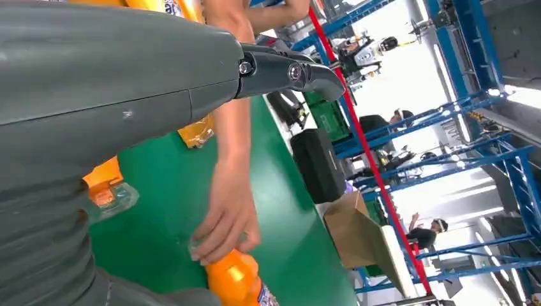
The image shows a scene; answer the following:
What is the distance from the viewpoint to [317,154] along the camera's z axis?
897 millimetres
